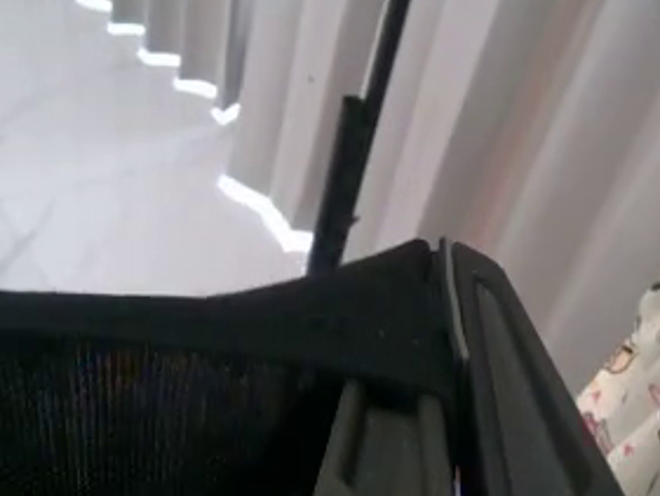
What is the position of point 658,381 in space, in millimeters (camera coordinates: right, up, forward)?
(262, -106, 585)

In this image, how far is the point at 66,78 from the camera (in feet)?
6.878

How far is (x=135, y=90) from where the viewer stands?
2098mm

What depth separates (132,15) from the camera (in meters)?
2.305

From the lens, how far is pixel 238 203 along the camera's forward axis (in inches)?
71.29

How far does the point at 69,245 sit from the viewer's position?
1637 millimetres

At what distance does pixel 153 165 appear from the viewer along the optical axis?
1872 millimetres

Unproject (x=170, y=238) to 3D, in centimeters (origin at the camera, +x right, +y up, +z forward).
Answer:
(-34.7, 2.1, 169.3)

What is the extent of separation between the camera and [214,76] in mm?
2106

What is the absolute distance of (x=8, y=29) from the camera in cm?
224.1

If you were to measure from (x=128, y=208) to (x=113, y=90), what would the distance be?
1.596 feet

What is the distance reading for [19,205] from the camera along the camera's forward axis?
1.703m

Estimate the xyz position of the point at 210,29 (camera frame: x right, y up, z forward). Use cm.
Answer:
(-31.2, 57.6, 205.2)
